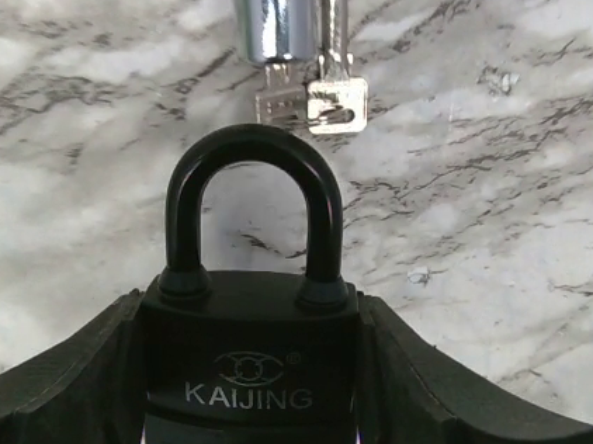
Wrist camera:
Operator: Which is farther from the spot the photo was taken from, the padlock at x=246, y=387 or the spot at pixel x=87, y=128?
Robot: the spot at pixel x=87, y=128
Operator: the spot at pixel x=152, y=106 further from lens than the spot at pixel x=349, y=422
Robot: yep
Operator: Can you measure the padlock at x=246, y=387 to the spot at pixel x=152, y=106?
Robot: 9 cm
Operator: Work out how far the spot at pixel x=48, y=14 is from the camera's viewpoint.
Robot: 15 cm
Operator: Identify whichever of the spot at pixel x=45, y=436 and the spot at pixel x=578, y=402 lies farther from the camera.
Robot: the spot at pixel x=578, y=402
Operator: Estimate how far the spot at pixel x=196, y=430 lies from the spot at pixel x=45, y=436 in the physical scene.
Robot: 6 cm
